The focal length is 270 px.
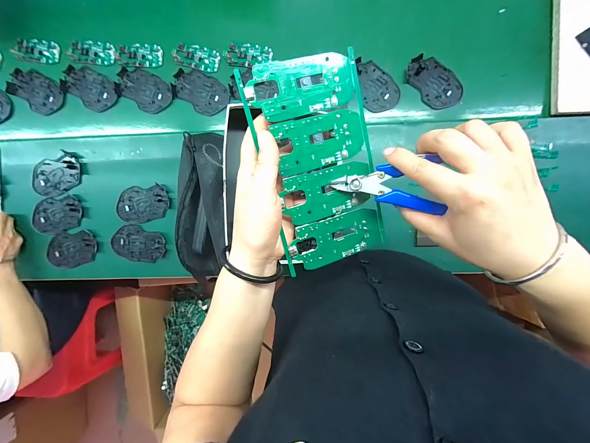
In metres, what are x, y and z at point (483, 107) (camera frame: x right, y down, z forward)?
(0.360, -0.218, 0.512)

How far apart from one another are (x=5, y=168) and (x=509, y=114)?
102.2cm

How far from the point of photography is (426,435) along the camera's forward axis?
148 millimetres

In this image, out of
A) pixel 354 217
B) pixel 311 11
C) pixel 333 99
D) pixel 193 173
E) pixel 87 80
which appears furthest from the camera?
pixel 311 11

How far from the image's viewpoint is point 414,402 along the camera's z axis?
0.16 meters

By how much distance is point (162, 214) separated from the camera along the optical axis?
0.55m

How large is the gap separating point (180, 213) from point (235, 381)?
0.29m

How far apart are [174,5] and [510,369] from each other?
29.63 inches

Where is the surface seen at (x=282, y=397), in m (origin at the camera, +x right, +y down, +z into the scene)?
(-0.008, 0.117, 0.179)

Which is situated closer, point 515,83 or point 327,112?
point 327,112

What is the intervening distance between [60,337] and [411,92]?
3.716ft

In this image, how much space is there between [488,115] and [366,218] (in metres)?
0.43

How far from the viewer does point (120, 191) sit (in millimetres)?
556

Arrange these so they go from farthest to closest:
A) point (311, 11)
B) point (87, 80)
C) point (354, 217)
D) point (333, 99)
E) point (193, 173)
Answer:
1. point (311, 11)
2. point (87, 80)
3. point (193, 173)
4. point (354, 217)
5. point (333, 99)

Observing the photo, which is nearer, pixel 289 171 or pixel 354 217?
pixel 289 171

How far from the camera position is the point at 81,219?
22.10 inches

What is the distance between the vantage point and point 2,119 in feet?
1.81

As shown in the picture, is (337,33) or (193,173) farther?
(337,33)

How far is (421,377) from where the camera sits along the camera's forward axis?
6.72 inches

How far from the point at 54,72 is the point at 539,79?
0.95m

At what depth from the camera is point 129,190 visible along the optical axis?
1.808 ft

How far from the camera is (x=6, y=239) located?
0.53m

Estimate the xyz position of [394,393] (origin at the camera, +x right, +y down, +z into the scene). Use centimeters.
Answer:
(6.1, 10.5, 16.5)
